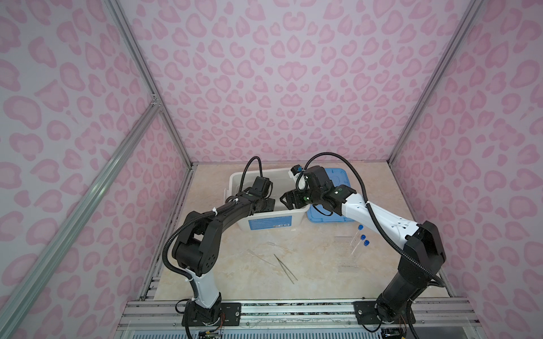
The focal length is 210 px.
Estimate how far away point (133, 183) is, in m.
0.82
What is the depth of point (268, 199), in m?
0.88
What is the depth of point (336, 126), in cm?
109.0
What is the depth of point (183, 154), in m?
1.19
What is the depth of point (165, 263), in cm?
45.2
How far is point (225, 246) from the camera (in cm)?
92.9
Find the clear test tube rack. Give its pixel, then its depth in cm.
(352, 264), 85.8 cm
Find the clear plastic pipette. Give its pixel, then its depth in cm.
(269, 243), 92.3 cm
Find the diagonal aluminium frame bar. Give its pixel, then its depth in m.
(125, 147), 0.737 m
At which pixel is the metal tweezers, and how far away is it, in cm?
(280, 262), 86.8 cm
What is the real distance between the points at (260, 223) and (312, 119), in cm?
57.2
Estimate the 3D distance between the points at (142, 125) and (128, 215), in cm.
35.0
